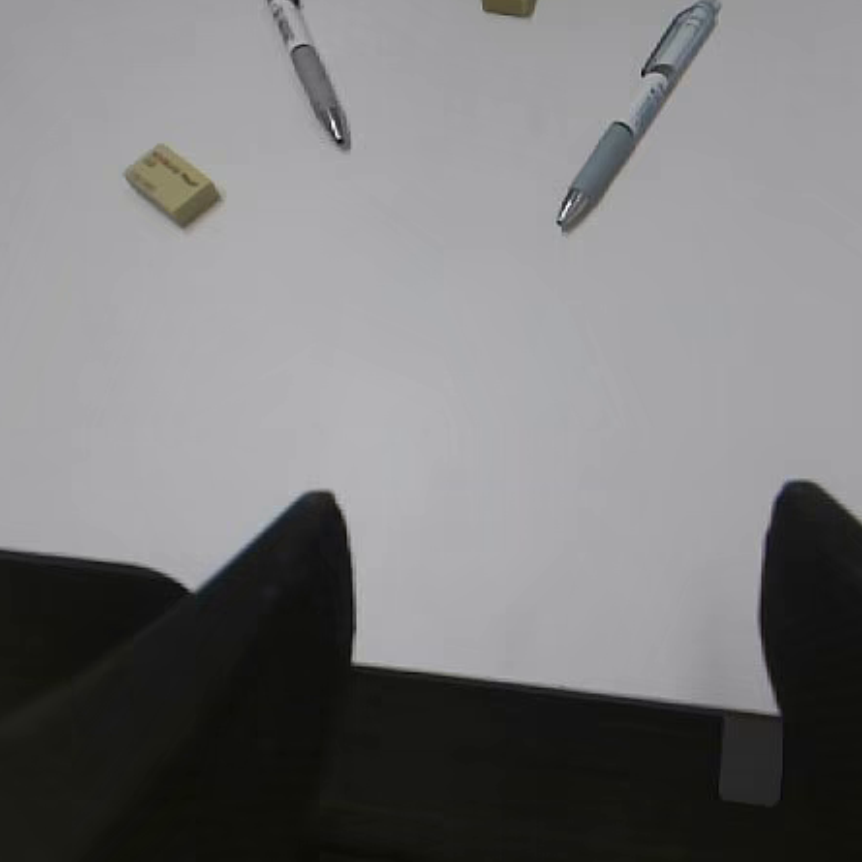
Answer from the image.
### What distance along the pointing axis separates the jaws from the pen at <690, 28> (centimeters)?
Approximately 34.8 centimeters.

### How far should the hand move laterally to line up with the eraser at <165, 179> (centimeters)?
Maybe 15.5 centimeters to the left.

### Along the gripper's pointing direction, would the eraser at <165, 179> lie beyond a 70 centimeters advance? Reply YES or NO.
NO.

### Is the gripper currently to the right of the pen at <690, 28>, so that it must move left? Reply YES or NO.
NO.

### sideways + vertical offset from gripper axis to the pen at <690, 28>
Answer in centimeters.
Move 6.4 centimeters to the right and 3.2 centimeters up.

